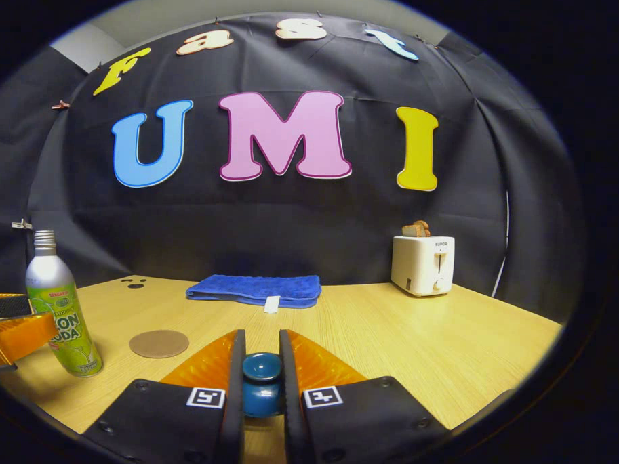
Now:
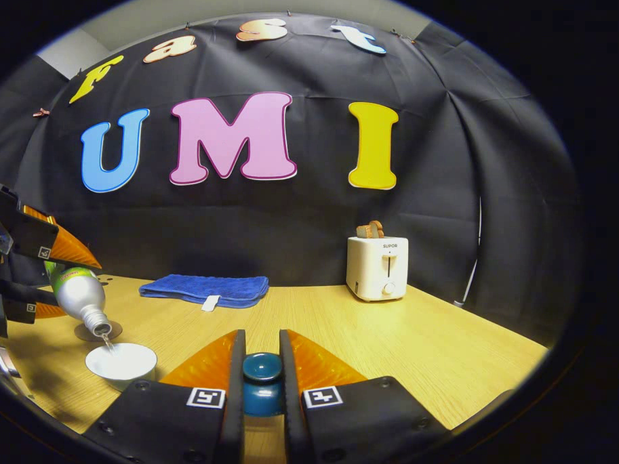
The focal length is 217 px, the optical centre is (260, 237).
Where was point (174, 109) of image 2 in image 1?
[222, 102]
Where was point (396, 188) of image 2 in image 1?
[436, 190]
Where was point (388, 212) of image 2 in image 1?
[429, 212]
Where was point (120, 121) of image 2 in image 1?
[158, 112]
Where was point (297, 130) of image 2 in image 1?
[350, 130]
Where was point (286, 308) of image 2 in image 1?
[347, 306]
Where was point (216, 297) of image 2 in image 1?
[277, 298]
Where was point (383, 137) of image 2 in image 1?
[426, 141]
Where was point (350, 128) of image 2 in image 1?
[398, 131]
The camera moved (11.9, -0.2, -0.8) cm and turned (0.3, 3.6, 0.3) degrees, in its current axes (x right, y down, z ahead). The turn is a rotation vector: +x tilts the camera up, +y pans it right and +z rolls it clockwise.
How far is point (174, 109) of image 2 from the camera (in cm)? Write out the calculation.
Match in image 1: (222, 102)
Lens distortion: too large to triangulate
Depth by eye ≈ 54.0 cm
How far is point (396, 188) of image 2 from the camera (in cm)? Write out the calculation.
Match in image 1: (436, 190)
Lens distortion: too large to triangulate
Depth by eye ≈ 56.5 cm
